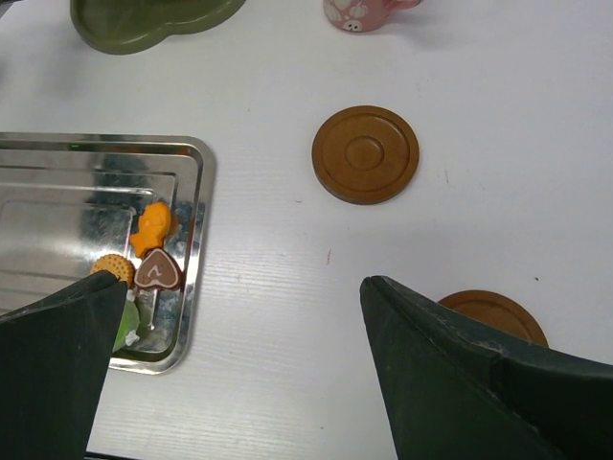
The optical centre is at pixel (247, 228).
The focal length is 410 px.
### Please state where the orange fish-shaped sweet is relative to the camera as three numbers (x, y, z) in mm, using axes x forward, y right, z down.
(442, -97, -11)

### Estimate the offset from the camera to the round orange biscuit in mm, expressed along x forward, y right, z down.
(444, -137, 38)

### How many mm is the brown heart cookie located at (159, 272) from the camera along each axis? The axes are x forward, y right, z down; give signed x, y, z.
(435, -93, 47)

